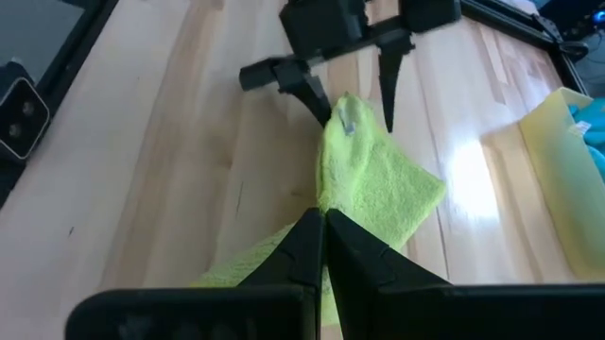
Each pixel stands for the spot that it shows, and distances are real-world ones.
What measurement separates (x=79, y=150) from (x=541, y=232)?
19.57 inches

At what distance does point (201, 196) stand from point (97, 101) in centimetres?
11.9

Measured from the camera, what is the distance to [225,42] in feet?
1.097

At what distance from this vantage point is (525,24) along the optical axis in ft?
2.080

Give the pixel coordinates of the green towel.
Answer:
(333,193)

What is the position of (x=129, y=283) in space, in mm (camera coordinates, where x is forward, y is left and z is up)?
(204, 114, -78)

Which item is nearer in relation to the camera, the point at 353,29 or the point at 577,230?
the point at 353,29

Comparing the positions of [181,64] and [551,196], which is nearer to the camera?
[181,64]

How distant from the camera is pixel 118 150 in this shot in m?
0.241

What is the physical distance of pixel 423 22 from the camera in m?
0.235

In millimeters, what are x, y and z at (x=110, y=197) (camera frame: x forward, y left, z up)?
(224, 139, -22)

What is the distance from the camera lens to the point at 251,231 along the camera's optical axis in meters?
0.249

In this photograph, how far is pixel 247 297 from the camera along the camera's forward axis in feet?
0.116

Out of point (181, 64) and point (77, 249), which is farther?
point (181, 64)

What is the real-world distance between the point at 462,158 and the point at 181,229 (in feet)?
1.109

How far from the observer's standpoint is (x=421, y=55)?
18.23 inches

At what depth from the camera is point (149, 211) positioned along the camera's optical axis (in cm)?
22.9

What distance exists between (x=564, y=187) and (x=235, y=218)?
0.420 m
